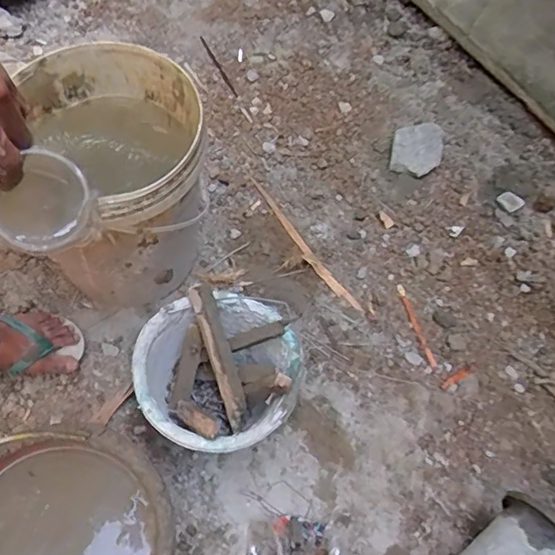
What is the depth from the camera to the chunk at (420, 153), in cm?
120.0
